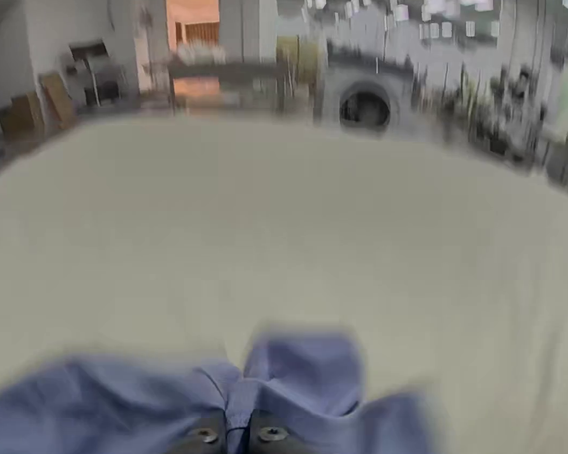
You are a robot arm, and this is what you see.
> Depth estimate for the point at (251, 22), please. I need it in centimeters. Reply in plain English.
About 561.3 centimetres.
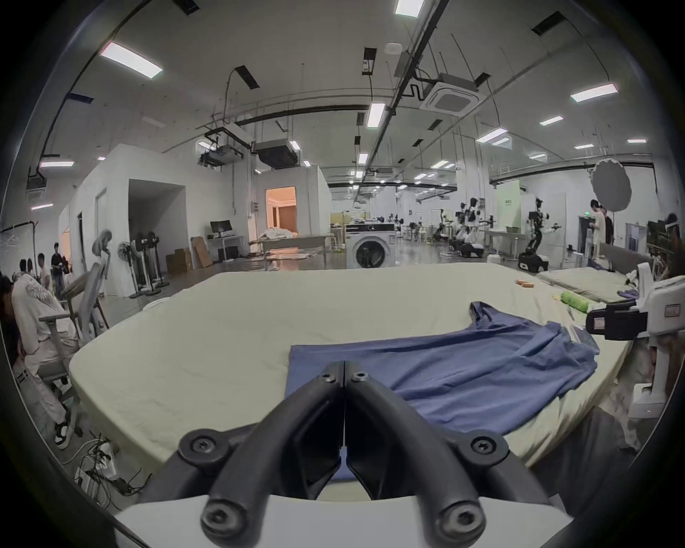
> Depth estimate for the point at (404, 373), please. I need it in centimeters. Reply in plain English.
About 34.4 centimetres.
